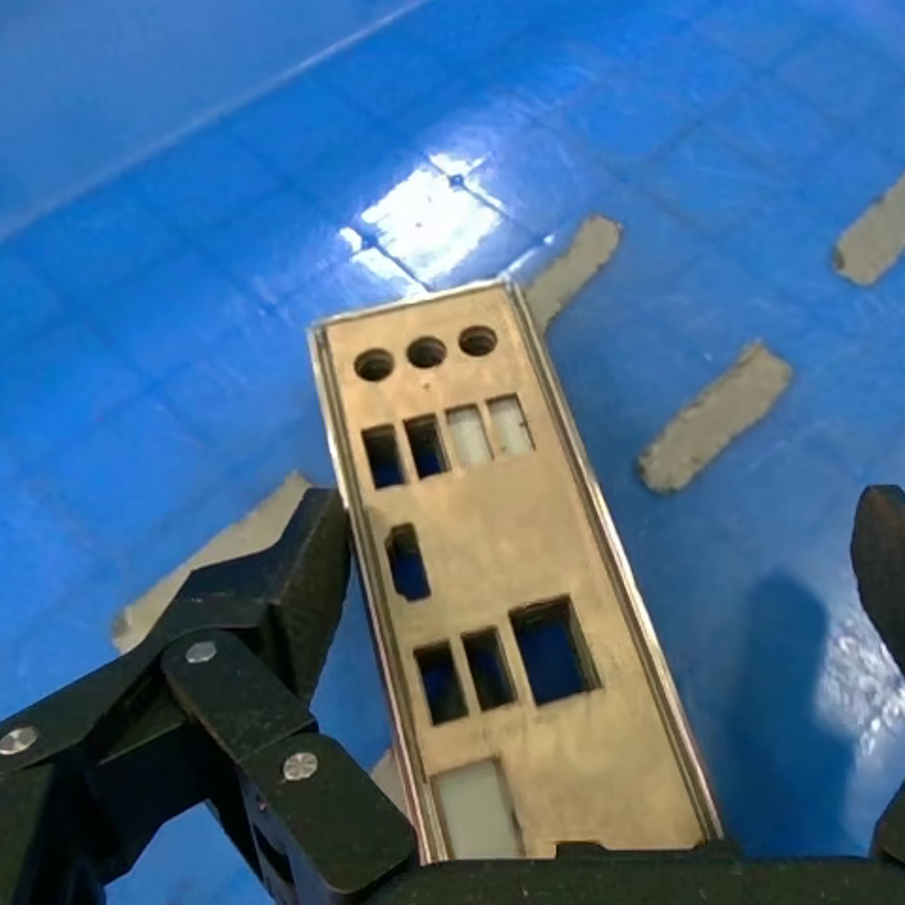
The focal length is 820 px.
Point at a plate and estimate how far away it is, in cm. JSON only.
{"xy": [494, 566], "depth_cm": 14.5}
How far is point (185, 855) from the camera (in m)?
0.135
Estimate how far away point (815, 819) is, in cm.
13.7
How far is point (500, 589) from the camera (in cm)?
14.3
